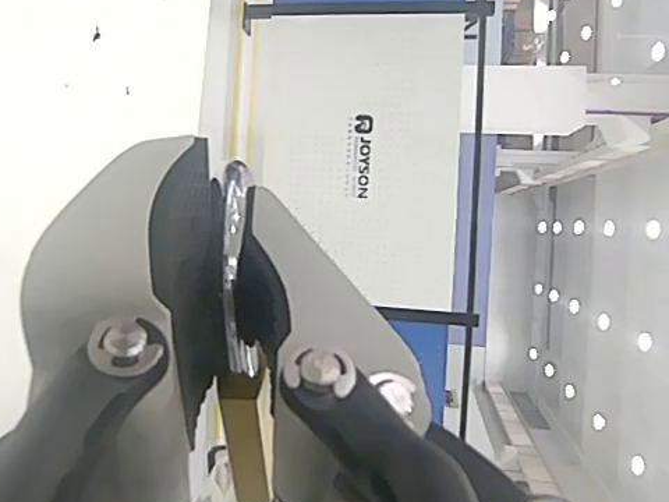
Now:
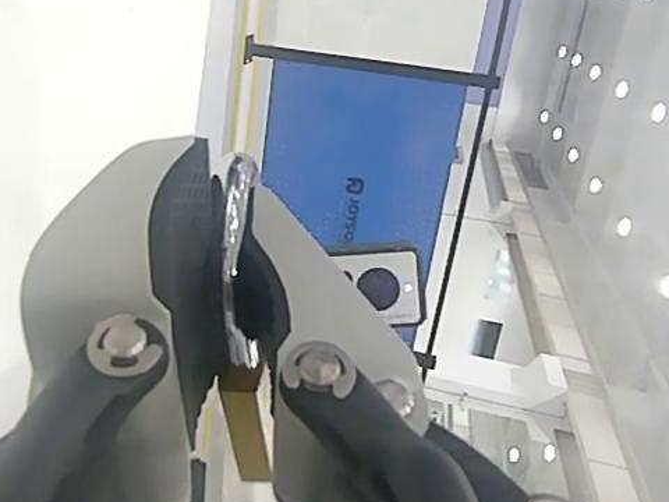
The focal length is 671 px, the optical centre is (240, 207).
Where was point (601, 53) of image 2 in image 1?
[576, 288]
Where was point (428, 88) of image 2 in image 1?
[410, 329]
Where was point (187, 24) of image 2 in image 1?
hidden
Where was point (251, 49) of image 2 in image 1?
hidden
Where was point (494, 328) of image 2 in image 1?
out of view
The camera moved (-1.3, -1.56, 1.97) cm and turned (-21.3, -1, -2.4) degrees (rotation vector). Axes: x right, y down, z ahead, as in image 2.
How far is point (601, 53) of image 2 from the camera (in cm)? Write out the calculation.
Match in image 1: (576, 288)
Lens distortion: small
With the camera's turn undone = (576, 288) rotated by (21.3, 1, 2.4) degrees = (600, 49)
Disparity in y = 49 - 53 = -4 px, too small to triangulate
Depth by eye ≈ 653.2 cm
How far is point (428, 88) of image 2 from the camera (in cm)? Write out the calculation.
Match in image 1: (410, 329)
Lens distortion: small
With the camera's turn undone = (410, 329) rotated by (21.3, 1, 2.4) degrees = (423, 84)
Disparity in x = 423 - 428 = -5 px, too small to triangulate
Depth by eye ≈ 301.4 cm
